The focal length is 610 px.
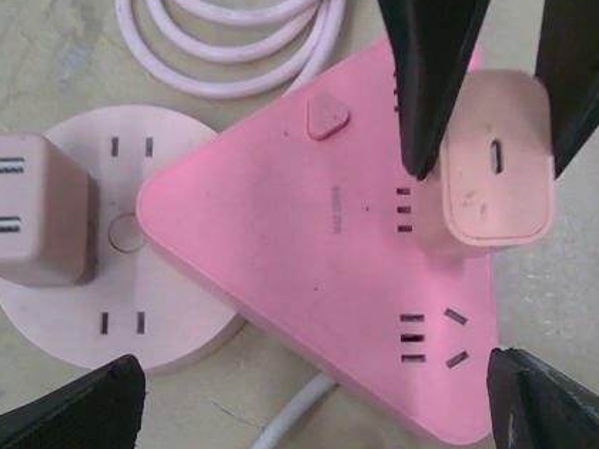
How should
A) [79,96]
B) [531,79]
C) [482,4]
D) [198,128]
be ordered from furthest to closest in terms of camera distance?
[79,96], [198,128], [531,79], [482,4]

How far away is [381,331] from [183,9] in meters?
0.177

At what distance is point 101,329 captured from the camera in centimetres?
22.1

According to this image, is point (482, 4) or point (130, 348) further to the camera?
point (130, 348)

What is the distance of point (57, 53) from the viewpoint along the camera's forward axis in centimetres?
27.9

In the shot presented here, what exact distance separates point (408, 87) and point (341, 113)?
0.232ft

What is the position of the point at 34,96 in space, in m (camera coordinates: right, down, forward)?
(-0.111, -0.054, 0.275)

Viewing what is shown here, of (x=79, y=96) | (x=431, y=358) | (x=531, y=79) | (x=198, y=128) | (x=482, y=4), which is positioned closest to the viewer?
(x=482, y=4)

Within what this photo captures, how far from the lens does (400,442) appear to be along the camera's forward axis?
23.6 centimetres

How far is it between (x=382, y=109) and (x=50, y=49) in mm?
158

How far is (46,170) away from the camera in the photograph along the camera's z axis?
19.0 centimetres

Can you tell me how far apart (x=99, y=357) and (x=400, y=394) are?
0.106 metres

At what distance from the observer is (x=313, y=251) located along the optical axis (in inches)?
7.65

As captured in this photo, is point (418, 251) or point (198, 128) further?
point (198, 128)

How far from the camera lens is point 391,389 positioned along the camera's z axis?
0.184 meters

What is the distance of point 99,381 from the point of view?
0.417 ft

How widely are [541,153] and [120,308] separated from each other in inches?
5.97

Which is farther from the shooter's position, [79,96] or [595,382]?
[79,96]

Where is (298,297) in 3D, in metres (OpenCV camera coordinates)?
(0.000, 0.023, 0.191)

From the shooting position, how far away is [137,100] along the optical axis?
0.896 feet

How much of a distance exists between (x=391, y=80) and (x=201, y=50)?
100 millimetres

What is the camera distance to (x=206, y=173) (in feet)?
0.656

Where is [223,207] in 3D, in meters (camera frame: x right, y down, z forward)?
(-0.023, -0.005, 0.197)
